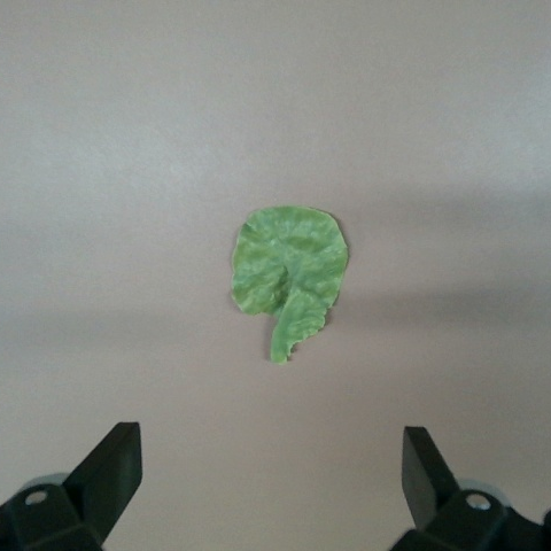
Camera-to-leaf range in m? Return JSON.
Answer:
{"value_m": 0.407}
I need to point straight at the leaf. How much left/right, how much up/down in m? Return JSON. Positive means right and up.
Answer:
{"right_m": 0.001, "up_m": 0.066}
